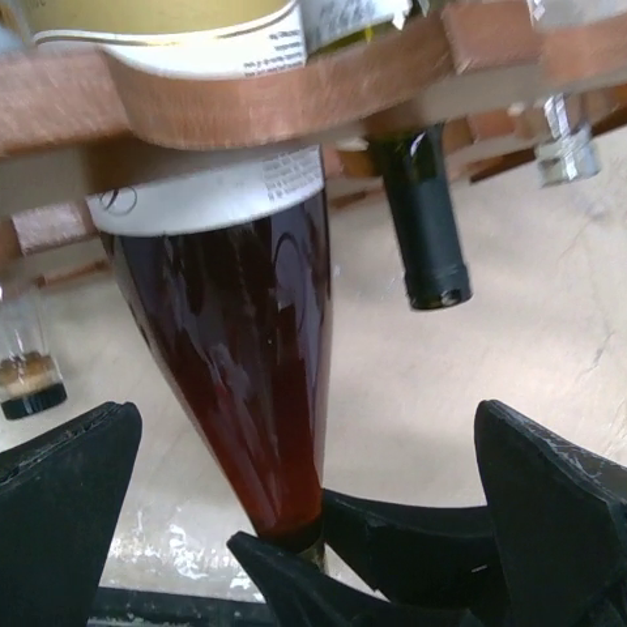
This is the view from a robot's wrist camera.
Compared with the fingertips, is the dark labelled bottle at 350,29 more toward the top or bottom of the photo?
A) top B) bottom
A
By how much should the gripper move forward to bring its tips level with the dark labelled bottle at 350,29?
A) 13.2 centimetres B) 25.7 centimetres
A
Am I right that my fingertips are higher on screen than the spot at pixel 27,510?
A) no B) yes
B
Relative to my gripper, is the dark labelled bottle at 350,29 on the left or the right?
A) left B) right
B
